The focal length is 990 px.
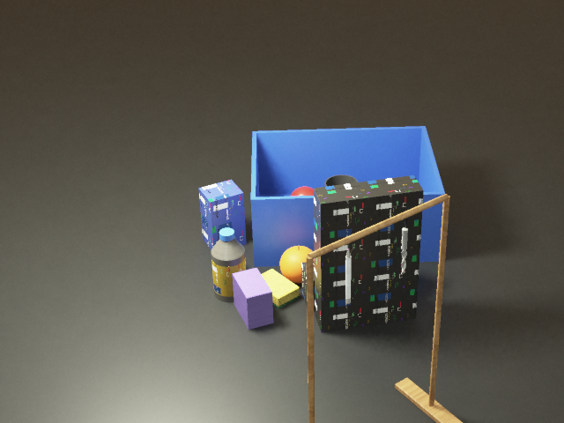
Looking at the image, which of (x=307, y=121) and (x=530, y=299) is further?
(x=307, y=121)

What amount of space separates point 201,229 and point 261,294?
1.274ft

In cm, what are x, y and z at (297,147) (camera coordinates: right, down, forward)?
(3.6, -14.9, 230.4)

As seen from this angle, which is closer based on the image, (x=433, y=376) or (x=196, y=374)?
(x=433, y=376)

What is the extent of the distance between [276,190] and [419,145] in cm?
35.6

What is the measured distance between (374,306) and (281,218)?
11.10 inches

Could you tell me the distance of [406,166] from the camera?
2335 millimetres

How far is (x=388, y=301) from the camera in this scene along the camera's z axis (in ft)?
6.328

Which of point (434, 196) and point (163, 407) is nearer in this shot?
point (163, 407)

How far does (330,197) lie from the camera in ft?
5.877

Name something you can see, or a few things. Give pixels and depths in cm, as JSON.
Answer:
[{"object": "block", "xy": [253, 298], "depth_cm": 191.4}, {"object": "bottle", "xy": [226, 263], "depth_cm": 197.4}]

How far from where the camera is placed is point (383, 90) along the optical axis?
284.2cm

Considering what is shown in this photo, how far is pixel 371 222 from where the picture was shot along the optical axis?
5.972ft

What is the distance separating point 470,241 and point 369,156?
1.038 ft

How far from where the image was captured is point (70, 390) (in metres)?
1.817

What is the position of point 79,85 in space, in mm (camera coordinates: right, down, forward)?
(-596, -370, 2921)

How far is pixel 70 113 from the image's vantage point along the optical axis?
277.1 cm

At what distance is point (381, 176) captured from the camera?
2349 millimetres
